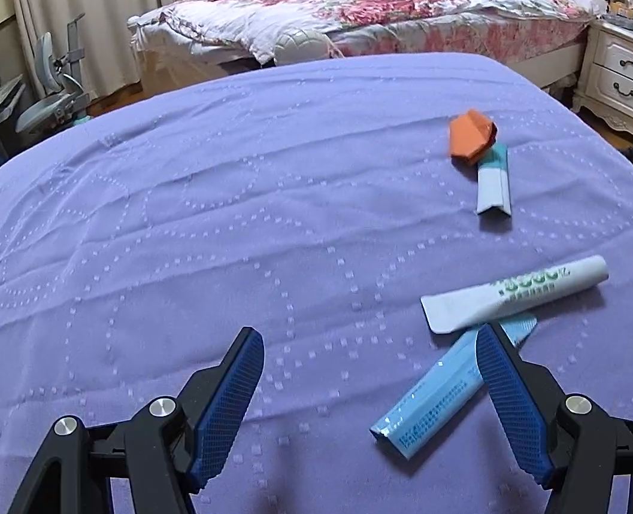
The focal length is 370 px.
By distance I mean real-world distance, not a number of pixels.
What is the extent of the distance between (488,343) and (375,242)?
97 mm

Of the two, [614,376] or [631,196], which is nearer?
[614,376]

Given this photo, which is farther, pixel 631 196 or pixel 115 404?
pixel 631 196

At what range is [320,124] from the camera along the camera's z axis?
28.6 centimetres

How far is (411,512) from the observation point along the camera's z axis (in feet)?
0.34

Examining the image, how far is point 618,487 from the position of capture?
0.274 feet

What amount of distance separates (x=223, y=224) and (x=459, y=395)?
0.525ft

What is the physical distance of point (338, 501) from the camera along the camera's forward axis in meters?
0.11

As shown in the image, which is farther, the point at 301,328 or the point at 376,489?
the point at 301,328

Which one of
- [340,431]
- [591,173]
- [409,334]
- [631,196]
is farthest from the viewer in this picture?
[591,173]

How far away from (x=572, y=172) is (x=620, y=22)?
1.83 meters

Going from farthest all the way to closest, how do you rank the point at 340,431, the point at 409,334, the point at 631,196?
the point at 631,196, the point at 409,334, the point at 340,431

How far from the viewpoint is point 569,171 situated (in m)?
0.21

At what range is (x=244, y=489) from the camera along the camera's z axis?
4.58 inches

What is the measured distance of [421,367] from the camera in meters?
0.14

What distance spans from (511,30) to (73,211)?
1.16 metres

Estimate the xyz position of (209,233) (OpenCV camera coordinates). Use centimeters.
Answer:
(-6.4, -1.3, 21.1)

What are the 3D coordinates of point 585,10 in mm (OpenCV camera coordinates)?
(1108, -1063, 982)

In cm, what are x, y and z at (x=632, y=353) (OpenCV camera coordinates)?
(14.3, 4.8, 11.9)

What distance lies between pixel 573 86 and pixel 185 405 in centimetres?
202.6

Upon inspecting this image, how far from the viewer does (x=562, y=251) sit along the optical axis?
166mm

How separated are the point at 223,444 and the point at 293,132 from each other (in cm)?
24.8

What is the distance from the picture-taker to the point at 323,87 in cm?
33.9
